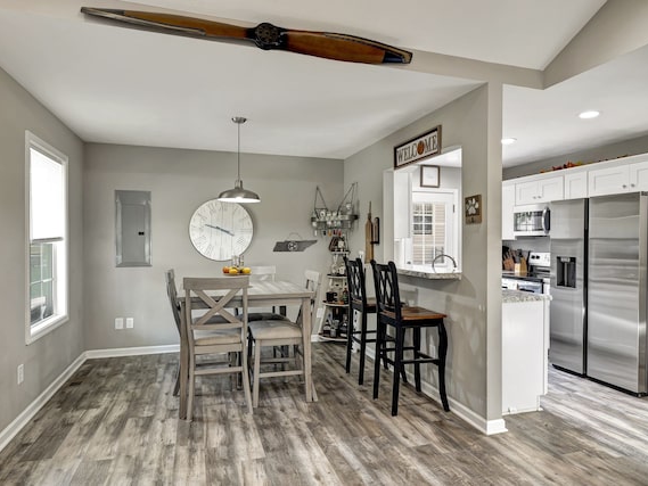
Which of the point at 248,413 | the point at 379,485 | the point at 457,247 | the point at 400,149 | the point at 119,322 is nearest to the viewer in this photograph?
the point at 379,485

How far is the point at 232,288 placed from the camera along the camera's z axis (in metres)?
3.08

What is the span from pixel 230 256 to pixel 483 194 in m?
3.15

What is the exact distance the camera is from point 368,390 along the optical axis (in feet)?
11.8

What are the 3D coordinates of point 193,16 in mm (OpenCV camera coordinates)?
(-711, -1231, 2304)

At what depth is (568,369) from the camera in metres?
4.14

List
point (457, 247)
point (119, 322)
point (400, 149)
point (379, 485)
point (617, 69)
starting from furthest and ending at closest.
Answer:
point (457, 247) → point (119, 322) → point (400, 149) → point (617, 69) → point (379, 485)

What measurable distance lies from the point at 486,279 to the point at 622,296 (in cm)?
165

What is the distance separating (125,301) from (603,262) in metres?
4.84

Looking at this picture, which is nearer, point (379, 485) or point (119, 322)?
point (379, 485)

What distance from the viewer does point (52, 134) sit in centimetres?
358

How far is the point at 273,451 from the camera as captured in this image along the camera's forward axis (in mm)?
2577

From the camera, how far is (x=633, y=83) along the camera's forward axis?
2.83 m

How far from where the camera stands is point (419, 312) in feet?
11.0

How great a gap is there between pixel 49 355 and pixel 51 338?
0.47ft

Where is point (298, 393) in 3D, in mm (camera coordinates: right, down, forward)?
(-210, 1258, 3546)

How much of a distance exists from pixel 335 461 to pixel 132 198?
143 inches

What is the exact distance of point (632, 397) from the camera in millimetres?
3501

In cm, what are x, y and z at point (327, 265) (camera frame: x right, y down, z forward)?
(4, 30, 550)

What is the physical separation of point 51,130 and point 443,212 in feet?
15.0

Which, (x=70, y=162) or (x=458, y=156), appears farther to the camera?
(x=458, y=156)

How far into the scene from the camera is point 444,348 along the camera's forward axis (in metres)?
3.22

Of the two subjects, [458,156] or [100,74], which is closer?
[100,74]
